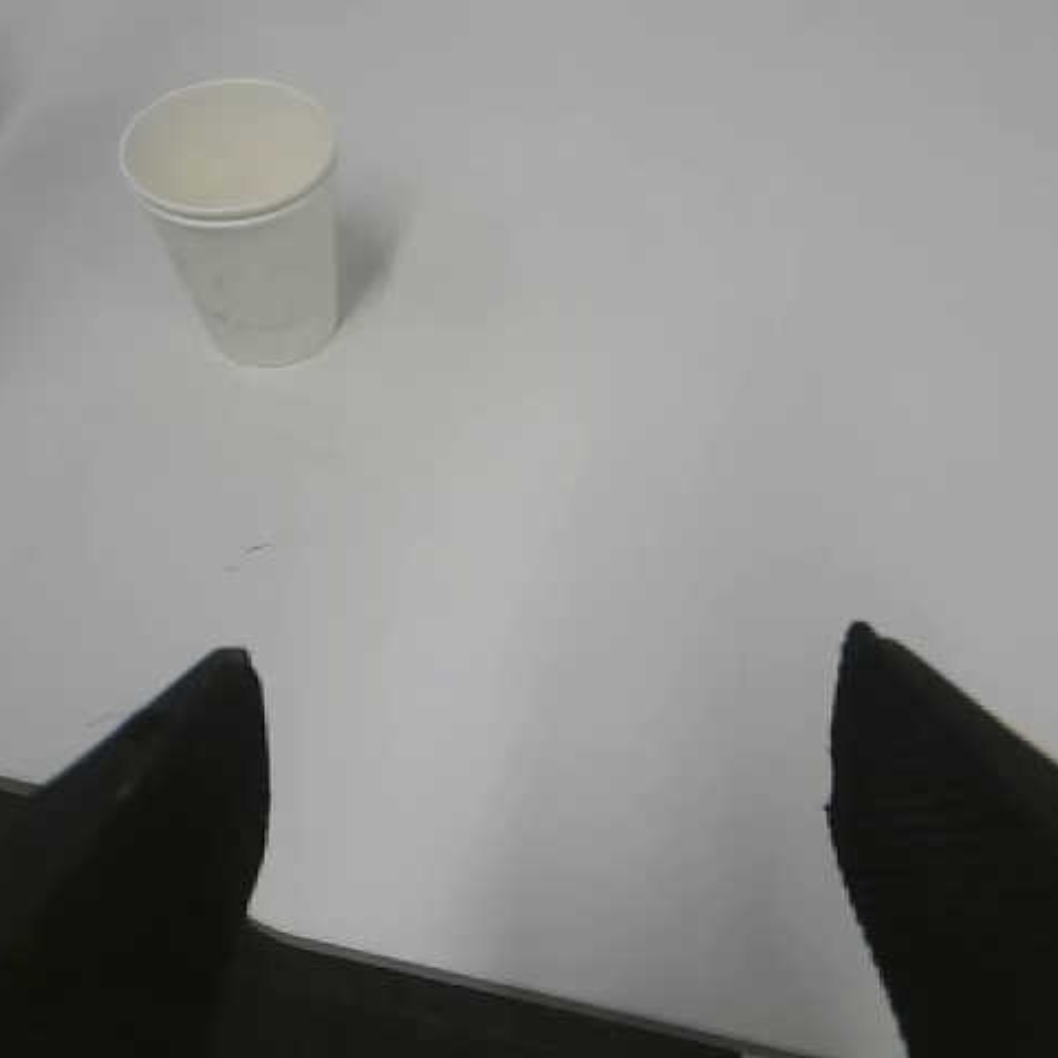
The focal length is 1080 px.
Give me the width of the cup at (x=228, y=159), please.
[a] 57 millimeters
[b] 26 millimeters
[a]

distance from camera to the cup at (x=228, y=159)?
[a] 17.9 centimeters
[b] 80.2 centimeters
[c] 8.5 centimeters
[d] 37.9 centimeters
[d]

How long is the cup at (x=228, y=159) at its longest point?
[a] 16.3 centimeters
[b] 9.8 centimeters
[b]

